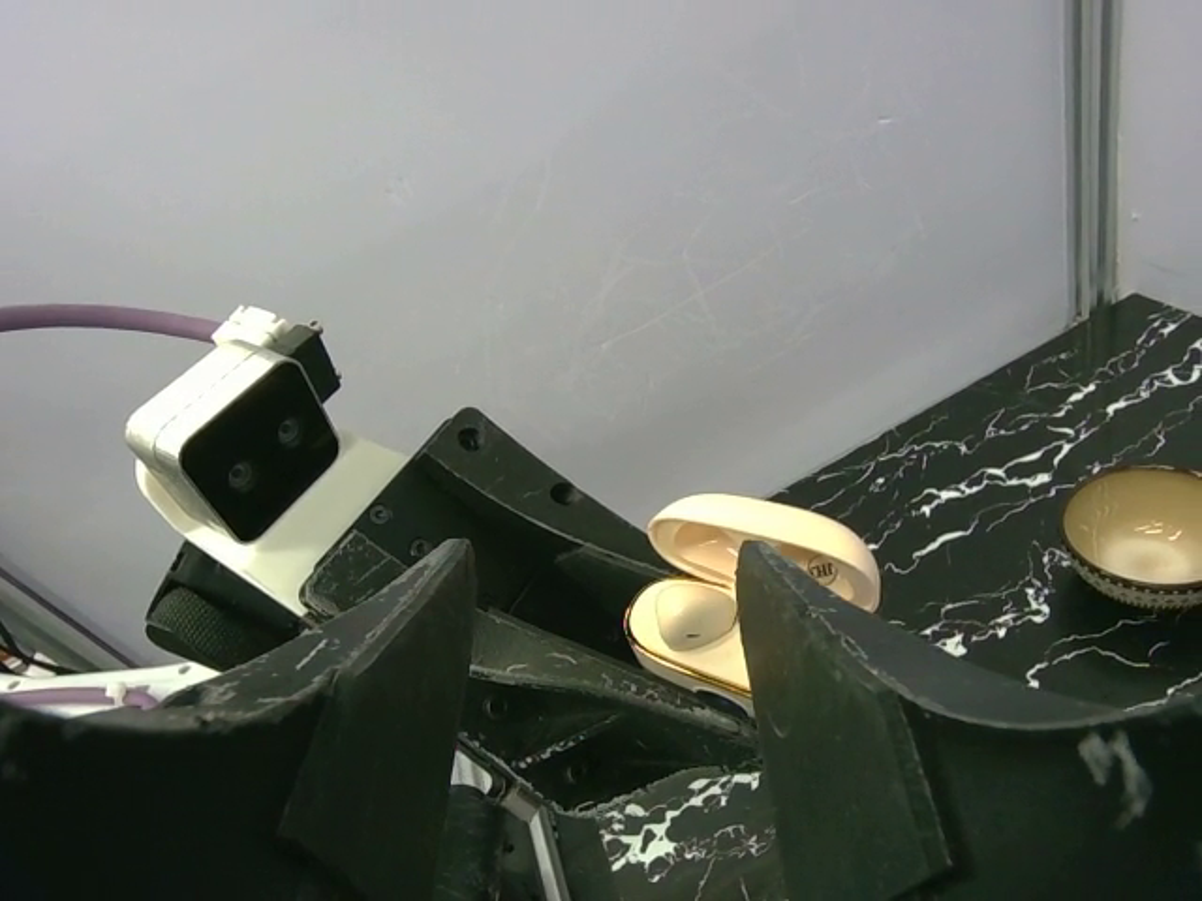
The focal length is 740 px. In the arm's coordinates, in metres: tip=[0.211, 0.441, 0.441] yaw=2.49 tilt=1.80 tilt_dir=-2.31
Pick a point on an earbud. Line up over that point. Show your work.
Earbud: at (695, 614)
Going straight down, the gripper lands at: (650, 643)
Gap right in the image ≈ 0.012 m
Gap up in the image ≈ 0.004 m
Image right, in the arm's axes = (cos(yaw), sin(yaw)) = (cos(2.49), sin(2.49)) = (-0.795, 0.606)
Image up, in the arm's axes = (-sin(yaw), cos(yaw)) = (-0.606, -0.795)
Move = gap right × image right + gap up × image up = 0.012 × (-0.795, 0.606) + 0.004 × (-0.606, -0.795) = (-0.012, 0.004) m
Goal = tip + move = (0.211, 0.441) + (-0.012, 0.004) = (0.199, 0.445) m
Length of the move = √((-0.012)² + 0.004²) = 0.013 m
Lined up before the move (within 0.02 m)? 0.013 < 0.02, so yes
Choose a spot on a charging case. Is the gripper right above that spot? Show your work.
Charging case: at (699, 534)
Going straight down, the gripper lands at: (650, 643)
Gap right in the image ≈ 0.017 m
Gap up in the image ≈ 0.017 m
Image right, in the arm's axes = (cos(yaw), sin(yaw)) = (cos(2.49), sin(2.49)) = (-0.795, 0.606)
Image up, in the arm's axes = (-sin(yaw), cos(yaw)) = (-0.606, -0.795)
Move = gap right × image right + gap up × image up = 0.017 × (-0.795, 0.606) + 0.017 × (-0.606, -0.795) = (-0.024, -0.003) m
Goal = tip + move = (0.211, 0.441) + (-0.024, -0.003) = (0.187, 0.438) m
Length of the move = √((-0.024)² + (-0.003)²) = 0.024 m
Lined up (within 0.02 m)? 0.024 ≥ 0.02, so no
